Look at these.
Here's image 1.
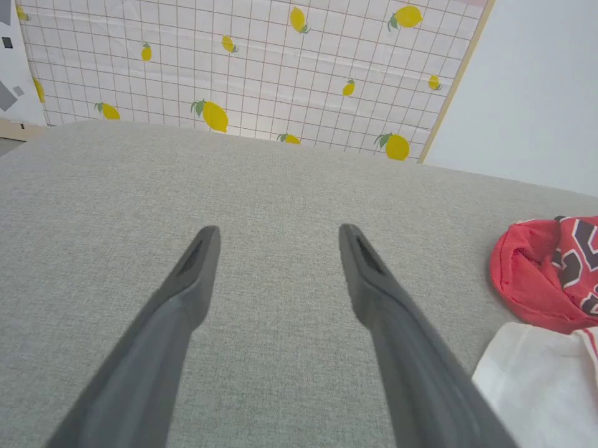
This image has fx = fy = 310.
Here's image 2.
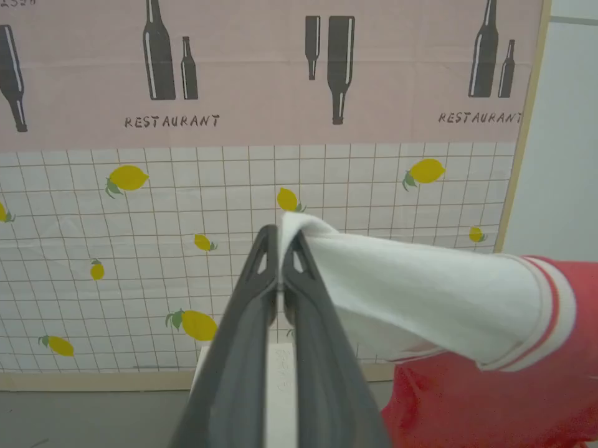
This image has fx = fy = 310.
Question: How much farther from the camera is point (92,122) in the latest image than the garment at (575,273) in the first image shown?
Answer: 232 millimeters

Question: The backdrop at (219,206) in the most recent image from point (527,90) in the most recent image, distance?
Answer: 640 millimeters

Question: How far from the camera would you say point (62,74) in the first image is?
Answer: 824 millimeters

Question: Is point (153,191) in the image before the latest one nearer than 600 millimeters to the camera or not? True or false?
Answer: true

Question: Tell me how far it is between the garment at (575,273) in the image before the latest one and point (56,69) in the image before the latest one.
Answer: 1221 millimeters

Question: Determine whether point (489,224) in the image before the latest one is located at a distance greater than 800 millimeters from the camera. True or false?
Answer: false

